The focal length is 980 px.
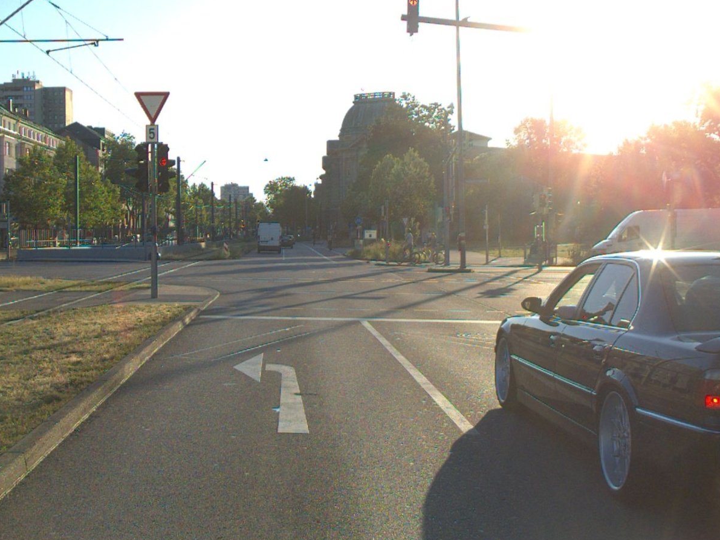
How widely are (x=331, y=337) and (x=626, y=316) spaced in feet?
25.7

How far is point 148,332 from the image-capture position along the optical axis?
13.6 m

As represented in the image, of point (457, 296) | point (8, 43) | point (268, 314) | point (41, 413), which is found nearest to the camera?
point (41, 413)

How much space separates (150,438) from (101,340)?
5893 millimetres

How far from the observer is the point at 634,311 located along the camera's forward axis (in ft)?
20.3

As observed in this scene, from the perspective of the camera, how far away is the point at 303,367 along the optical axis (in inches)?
440

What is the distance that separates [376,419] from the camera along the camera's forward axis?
8105mm

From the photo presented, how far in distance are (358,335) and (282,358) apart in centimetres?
330

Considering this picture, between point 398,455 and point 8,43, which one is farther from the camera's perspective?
point 8,43

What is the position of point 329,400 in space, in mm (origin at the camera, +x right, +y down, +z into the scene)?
(-287, 1148, 9101)

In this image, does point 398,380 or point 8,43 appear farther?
point 8,43

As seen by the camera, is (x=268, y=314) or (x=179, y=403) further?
(x=268, y=314)

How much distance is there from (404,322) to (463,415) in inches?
350

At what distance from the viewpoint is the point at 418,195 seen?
7023cm

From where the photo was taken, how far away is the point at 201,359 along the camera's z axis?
11.7 metres

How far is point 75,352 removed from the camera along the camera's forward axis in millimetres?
11560

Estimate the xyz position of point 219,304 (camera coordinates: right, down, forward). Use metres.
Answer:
(-3.07, 0.72, 21.19)

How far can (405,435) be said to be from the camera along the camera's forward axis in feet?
24.4

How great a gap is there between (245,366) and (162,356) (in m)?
1.37

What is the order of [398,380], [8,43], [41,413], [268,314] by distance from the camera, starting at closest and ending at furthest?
[41,413] < [398,380] < [268,314] < [8,43]

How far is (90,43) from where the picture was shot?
22.4m

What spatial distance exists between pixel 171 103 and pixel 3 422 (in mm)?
19074

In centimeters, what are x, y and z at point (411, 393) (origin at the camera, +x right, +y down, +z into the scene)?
(50, 114, 954)
